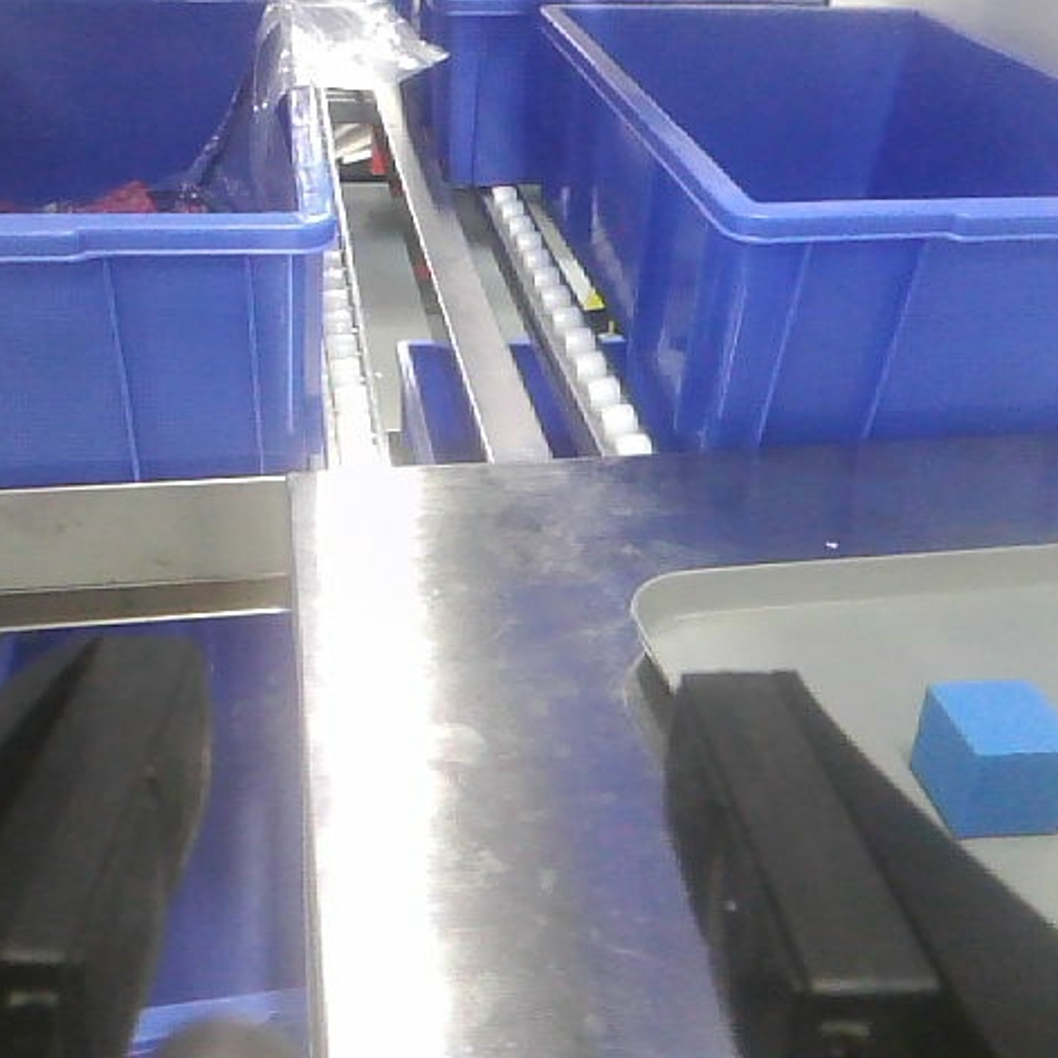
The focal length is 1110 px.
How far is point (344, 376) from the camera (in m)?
0.759
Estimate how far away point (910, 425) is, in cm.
63.9
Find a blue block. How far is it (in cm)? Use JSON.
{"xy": [1000, 758], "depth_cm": 34.4}
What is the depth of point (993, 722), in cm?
35.7
